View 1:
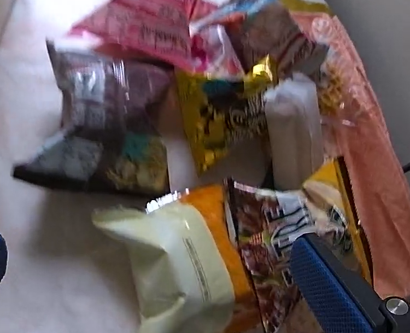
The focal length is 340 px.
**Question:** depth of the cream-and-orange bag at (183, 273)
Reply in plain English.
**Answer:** 8.1 inches from the camera.

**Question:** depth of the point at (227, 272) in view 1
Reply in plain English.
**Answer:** 8.7 inches from the camera.

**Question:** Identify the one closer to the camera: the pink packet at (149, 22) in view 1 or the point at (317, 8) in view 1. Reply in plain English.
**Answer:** It looks like the pink packet at (149, 22) in view 1 is nearer.

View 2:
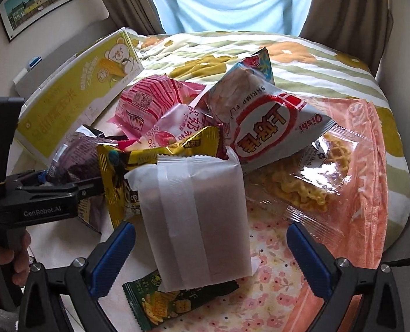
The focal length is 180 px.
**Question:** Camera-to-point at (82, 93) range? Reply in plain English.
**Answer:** It's 9.3 inches away.

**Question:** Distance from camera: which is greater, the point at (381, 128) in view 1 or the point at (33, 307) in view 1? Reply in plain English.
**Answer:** The point at (381, 128) in view 1 is the more distant one.

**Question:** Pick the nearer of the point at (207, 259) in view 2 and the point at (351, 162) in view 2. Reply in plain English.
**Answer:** The nearer one is the point at (207, 259) in view 2.

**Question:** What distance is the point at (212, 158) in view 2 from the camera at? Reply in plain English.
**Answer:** Estimated at 4.5 inches.

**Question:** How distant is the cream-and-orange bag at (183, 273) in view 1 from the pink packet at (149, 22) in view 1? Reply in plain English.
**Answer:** The distance is about 8.9 inches.

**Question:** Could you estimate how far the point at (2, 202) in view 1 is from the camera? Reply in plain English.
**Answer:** 9.0 inches or so.

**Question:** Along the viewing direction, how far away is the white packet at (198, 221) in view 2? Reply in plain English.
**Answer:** The white packet at (198, 221) in view 2 sits about 3.8 inches away.

